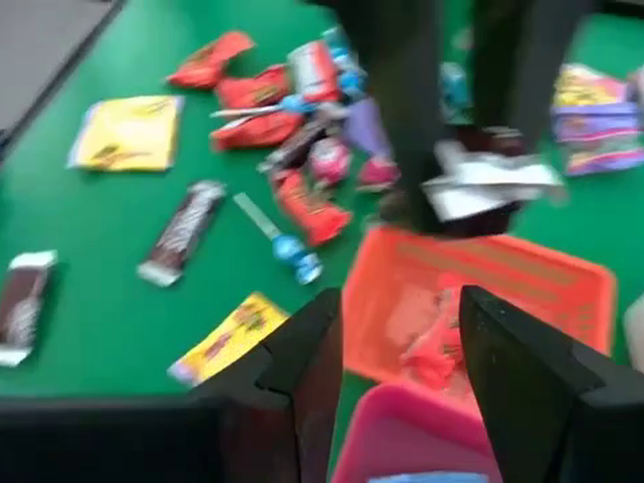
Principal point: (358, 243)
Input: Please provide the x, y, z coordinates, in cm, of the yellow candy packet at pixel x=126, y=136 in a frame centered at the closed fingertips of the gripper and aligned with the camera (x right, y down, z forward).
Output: (-20.8, -10.8, 26.3)
